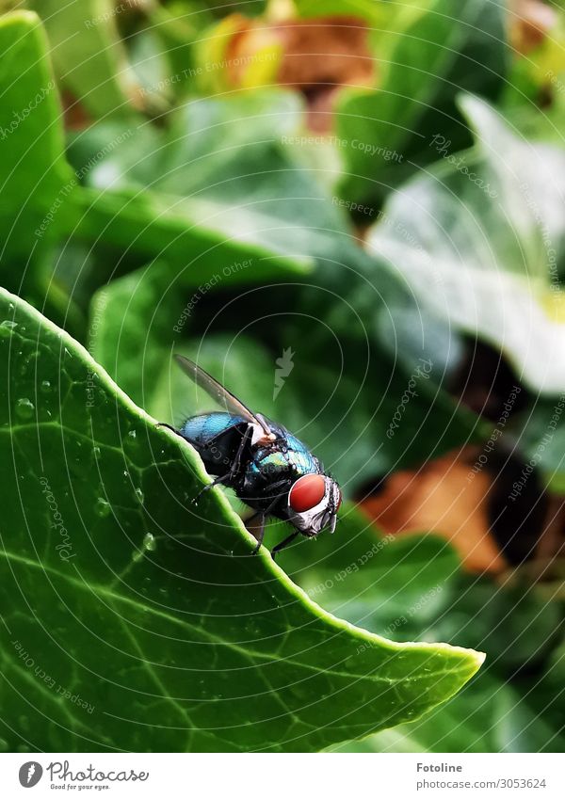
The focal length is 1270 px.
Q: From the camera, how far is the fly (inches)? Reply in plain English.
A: Maybe 2.2 inches.
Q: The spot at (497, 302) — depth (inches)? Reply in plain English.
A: Estimated at 2.9 inches.
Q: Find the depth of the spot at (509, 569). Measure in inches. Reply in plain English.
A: Approximately 2.9 inches.
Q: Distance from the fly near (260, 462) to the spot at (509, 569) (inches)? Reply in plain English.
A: Just about 0.9 inches.
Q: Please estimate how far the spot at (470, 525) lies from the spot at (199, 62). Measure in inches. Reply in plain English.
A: 1.3 inches
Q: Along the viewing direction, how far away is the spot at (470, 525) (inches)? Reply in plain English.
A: Around 2.9 inches.
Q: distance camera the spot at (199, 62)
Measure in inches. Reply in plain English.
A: Close to 3.0 inches.
